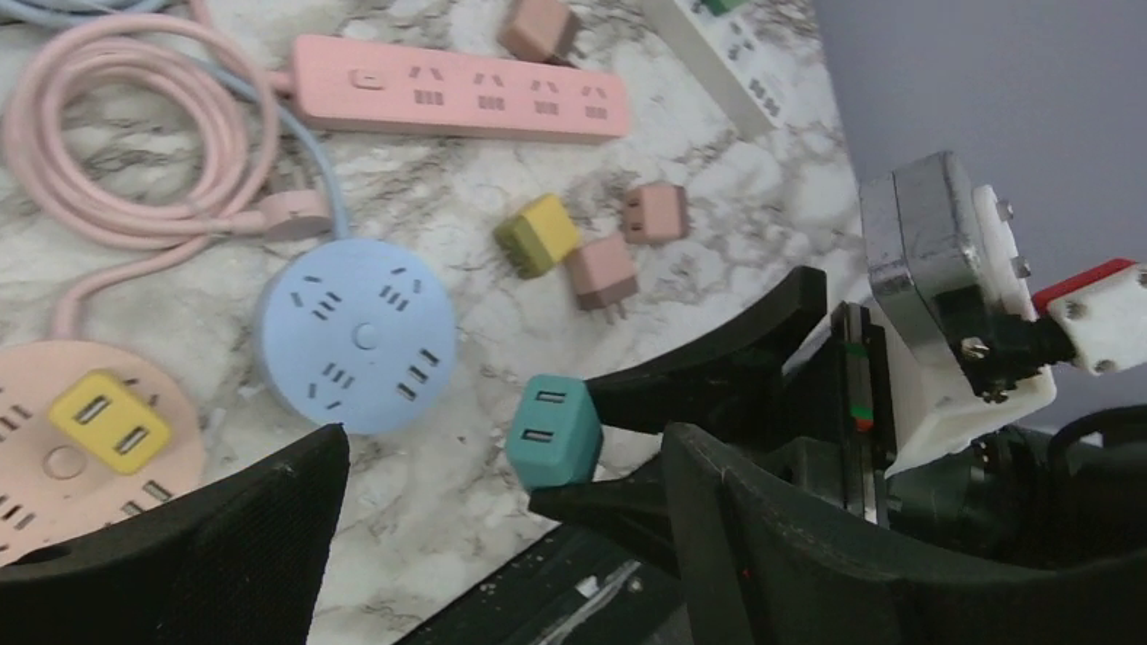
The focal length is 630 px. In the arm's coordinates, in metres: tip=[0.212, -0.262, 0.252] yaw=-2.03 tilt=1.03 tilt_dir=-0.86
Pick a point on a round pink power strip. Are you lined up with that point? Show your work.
Round pink power strip: pixel (13, 491)
Going straight down, the gripper lands at: (293, 405)
Error right in the image ≈ -0.112 m
Error up in the image ≈ -0.034 m
Image right, in the arm's axes = (cos(yaw), sin(yaw)) = (cos(-2.03), sin(-2.03)) = (-0.443, -0.896)
Image up, in the arm's axes = (-sin(yaw), cos(yaw)) = (0.896, -0.443)
Move = error right * image right + error up * image up = -0.112 * (-0.443, -0.896) + (-0.034) * (0.896, -0.443) = (0.019, 0.115) m
Target = tip + move = (0.212, -0.262) + (0.019, 0.115) = (0.231, -0.147) m
Length of the move = sqrt(0.019^2 + 0.115^2) = 0.117 m
Lined up (within 0.02 m)? 0.117 >= 0.02, so no
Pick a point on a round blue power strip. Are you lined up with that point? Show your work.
Round blue power strip: pixel (355, 323)
Going straight down, the gripper lands at: (293, 405)
Error right in the image ≈ 0.032 m
Error up in the image ≈ 0.043 m
Image right, in the arm's axes = (cos(yaw), sin(yaw)) = (cos(-2.03), sin(-2.03)) = (-0.443, -0.896)
Image up, in the arm's axes = (-sin(yaw), cos(yaw)) = (0.896, -0.443)
Move = error right * image right + error up * image up = 0.032 * (-0.443, -0.896) + 0.043 * (0.896, -0.443) = (0.024, -0.048) m
Target = tip + move = (0.212, -0.262) + (0.024, -0.048) = (0.236, -0.310) m
Length of the move = sqrt(0.024^2 + (-0.048)^2) = 0.054 m
Lined up (within 0.02 m)? 0.054 >= 0.02, so no
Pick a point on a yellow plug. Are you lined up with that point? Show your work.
Yellow plug: pixel (104, 415)
Going straight down, the gripper lands at: (293, 405)
Error right in the image ≈ -0.081 m
Error up in the image ≈ -0.001 m
Image right, in the arm's axes = (cos(yaw), sin(yaw)) = (cos(-2.03), sin(-2.03)) = (-0.443, -0.896)
Image up, in the arm's axes = (-sin(yaw), cos(yaw)) = (0.896, -0.443)
Move = error right * image right + error up * image up = -0.081 * (-0.443, -0.896) + (-0.001) * (0.896, -0.443) = (0.035, 0.073) m
Target = tip + move = (0.212, -0.262) + (0.035, 0.073) = (0.247, -0.189) m
Length of the move = sqrt(0.035^2 + 0.073^2) = 0.081 m
Lined up (within 0.02 m)? 0.081 >= 0.02, so no
